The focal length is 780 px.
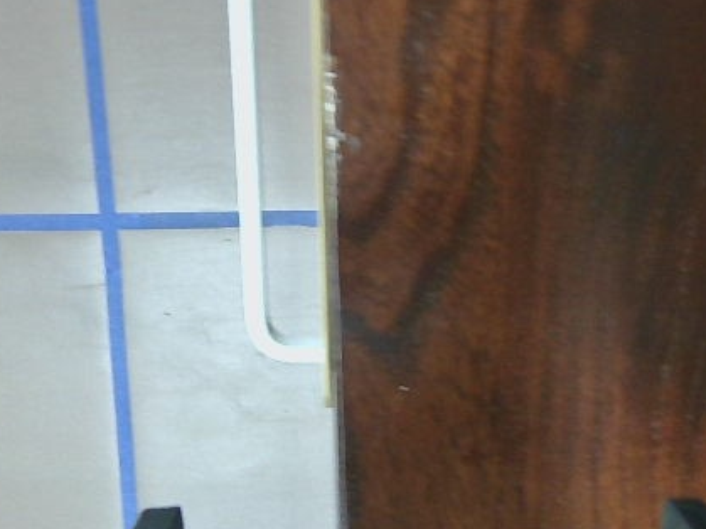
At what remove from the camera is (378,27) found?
24.6 centimetres

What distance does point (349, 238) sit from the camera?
0.261 metres

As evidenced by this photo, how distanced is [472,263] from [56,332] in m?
0.318

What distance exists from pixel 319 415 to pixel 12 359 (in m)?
0.194

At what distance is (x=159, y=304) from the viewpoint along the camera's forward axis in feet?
1.584

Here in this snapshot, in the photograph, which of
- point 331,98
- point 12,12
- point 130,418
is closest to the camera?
point 331,98

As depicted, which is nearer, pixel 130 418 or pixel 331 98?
pixel 331 98

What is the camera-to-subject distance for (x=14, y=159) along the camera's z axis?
462mm

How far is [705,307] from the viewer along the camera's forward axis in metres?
0.270

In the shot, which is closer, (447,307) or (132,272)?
(447,307)

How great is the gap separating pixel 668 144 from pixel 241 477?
0.355 metres

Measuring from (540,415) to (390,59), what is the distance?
0.134 metres

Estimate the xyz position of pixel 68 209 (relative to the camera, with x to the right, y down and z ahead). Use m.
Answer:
(-0.171, -0.033, 0.469)

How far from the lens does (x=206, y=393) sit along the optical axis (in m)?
0.496

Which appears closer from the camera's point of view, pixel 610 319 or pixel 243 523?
pixel 610 319

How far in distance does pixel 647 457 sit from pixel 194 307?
0.948 feet

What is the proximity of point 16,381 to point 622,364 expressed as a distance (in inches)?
14.85

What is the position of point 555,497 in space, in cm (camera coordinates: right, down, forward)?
(7.3, 8.5, 28.6)

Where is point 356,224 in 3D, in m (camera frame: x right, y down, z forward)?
(0.001, -0.013, 0.260)

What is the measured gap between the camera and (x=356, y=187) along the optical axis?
0.257 meters

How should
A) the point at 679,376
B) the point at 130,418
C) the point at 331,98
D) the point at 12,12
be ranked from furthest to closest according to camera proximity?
1. the point at 130,418
2. the point at 12,12
3. the point at 679,376
4. the point at 331,98

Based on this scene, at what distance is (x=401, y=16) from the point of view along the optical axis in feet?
0.806

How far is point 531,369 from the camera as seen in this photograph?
274 mm
